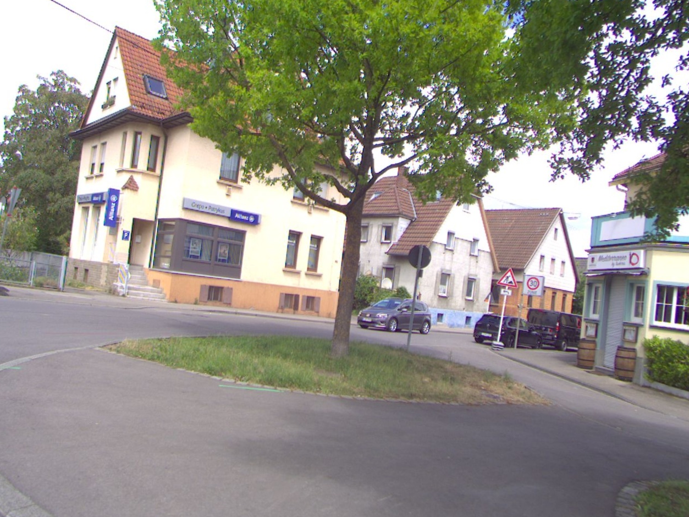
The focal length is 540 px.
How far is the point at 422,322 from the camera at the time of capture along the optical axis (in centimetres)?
2580

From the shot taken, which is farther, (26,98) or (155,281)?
(26,98)

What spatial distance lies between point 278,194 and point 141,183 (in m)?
6.23

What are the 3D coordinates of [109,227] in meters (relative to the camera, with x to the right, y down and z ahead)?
(-10.71, -1.33, 24.32)

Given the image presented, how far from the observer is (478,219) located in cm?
3777

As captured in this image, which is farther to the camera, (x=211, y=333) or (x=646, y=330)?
(x=646, y=330)

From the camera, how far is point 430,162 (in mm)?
8522

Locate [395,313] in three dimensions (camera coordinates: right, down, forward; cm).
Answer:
(226, 240, 2440)

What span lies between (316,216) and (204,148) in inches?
271

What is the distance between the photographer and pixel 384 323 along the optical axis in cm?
2402

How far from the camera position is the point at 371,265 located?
121 ft

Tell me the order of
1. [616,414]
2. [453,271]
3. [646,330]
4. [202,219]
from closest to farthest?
[616,414] < [646,330] < [202,219] < [453,271]

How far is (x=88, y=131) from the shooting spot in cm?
2616

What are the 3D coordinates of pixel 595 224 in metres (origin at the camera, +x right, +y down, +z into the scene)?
(8.64, -1.13, 19.08)

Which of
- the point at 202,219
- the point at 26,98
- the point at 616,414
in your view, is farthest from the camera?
the point at 26,98

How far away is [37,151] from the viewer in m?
44.9

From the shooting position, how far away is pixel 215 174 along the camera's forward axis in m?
23.5

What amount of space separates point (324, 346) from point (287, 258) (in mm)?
15159

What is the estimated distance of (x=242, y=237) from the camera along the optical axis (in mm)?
27208

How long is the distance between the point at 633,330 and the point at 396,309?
1037cm

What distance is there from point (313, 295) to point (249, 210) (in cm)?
560

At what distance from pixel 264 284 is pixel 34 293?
10.5m

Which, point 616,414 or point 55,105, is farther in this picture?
point 55,105
